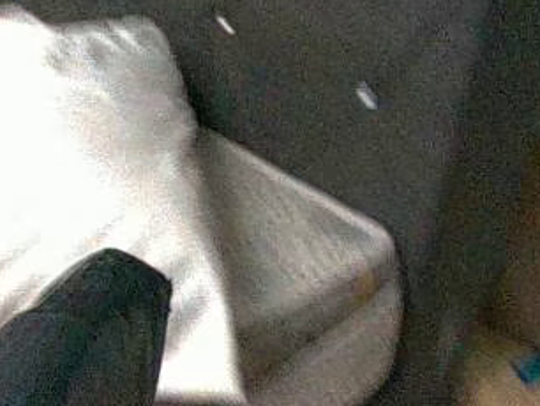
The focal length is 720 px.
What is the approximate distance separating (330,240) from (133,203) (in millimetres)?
287

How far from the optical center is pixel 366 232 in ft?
2.881

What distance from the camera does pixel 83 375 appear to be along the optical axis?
0.072m

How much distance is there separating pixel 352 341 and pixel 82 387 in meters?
0.766

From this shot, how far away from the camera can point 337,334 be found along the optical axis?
0.799 meters

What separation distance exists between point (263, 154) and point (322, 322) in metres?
0.320

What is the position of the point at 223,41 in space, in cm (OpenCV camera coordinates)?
(-6.1, -21.9, 101.2)

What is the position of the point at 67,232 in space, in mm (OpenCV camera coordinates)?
(-165, 25, 615)

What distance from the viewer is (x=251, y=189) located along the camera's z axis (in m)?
0.936

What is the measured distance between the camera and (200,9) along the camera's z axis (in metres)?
1.030

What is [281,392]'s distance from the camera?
2.467ft

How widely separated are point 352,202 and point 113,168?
34.5 centimetres

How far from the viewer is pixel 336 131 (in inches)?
35.69

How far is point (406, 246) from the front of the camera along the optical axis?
0.873 metres

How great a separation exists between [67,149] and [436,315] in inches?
20.47

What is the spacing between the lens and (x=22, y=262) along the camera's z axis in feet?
1.966

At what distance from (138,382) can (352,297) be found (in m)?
0.728

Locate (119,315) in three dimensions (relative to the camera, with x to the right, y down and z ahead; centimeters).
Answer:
(-1.7, 1.3, 8.4)
